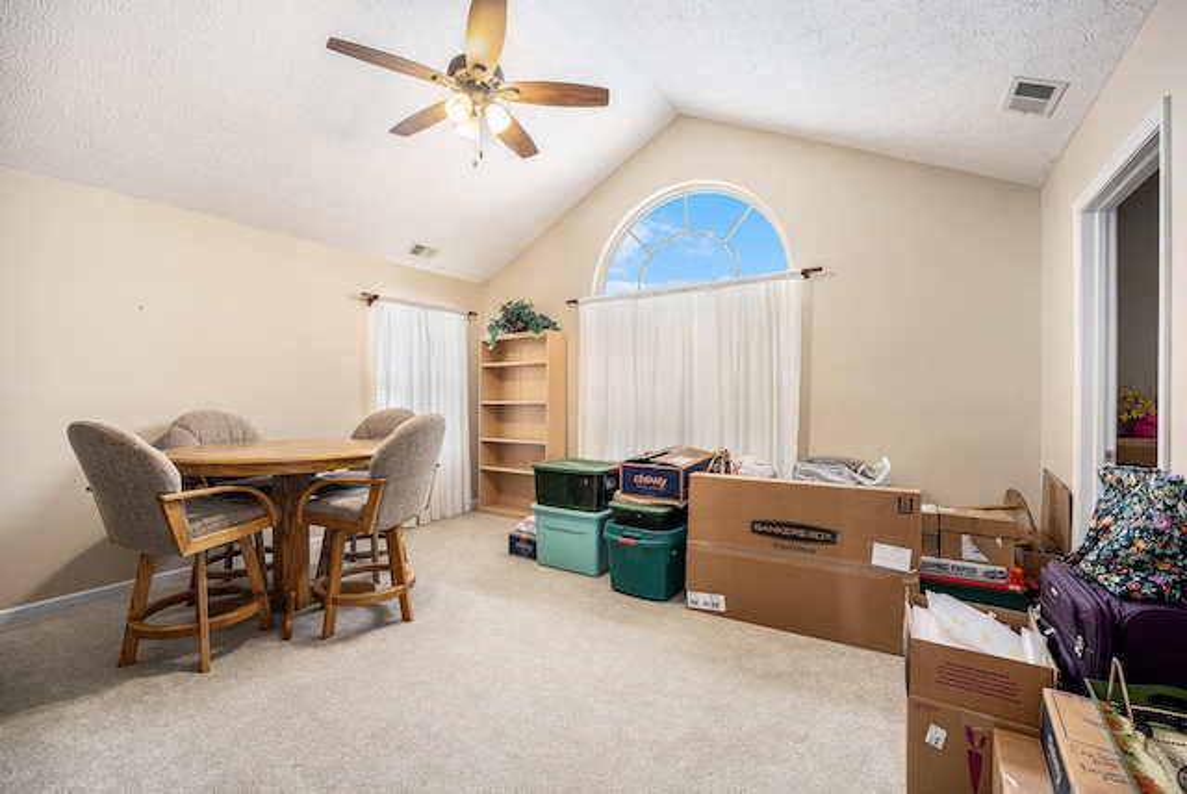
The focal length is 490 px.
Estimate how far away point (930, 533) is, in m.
2.34
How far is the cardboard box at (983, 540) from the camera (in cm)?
225.2
